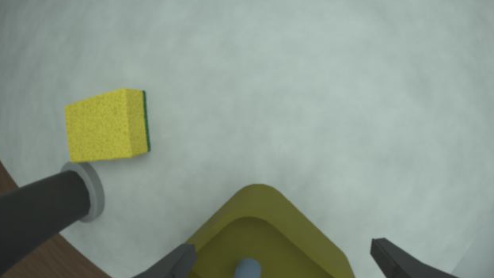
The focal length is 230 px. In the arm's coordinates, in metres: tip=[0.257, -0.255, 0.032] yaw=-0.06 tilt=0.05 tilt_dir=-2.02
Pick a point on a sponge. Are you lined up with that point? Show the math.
Sponge: pixel (108, 126)
Going straight down, the gripper lands at: (283, 186)
Offset right in the picture ≈ -0.175 m
Offset up in the picture ≈ 0.076 m
Picture right, in the arm's axes = (cos(yaw), sin(yaw)) = (cos(-0.06), sin(-0.06)) = (0.998, -0.060)
Picture up, in the arm's axes = (-sin(yaw), cos(yaw)) = (0.060, 0.998)
Move = offset right · picture right + offset up · picture up = -0.175 · (0.998, -0.060) + 0.076 · (0.060, 0.998) = (-0.170, 0.086) m
Target = tip + move = (0.257, -0.255) + (-0.170, 0.086) = (0.087, -0.169) m
Distance to move = √((-0.170)² + 0.086²) = 0.191 m
Lined up (within 0.02 m)? 0.191 ≥ 0.02, so no
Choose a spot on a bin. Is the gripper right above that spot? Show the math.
Bin: pixel (274, 255)
Going straight down, the gripper lands at: (283, 186)
Offset right in the picture ≈ -0.013 m
Offset up in the picture ≈ -0.084 m
Picture right, in the arm's axes = (cos(yaw), sin(yaw)) = (cos(-0.06), sin(-0.06)) = (0.998, -0.060)
Picture up, in the arm's axes = (-sin(yaw), cos(yaw)) = (0.060, 0.998)
Move = offset right · picture right + offset up · picture up = -0.013 · (0.998, -0.060) + (-0.084) · (0.060, 0.998) = (-0.018, -0.083) m
Target = tip + move = (0.257, -0.255) + (-0.018, -0.083) = (0.239, -0.338) m
Distance to move = √((-0.018)² + (-0.083)²) = 0.085 m
Lined up (within 0.02 m)? 0.085 ≥ 0.02, so no
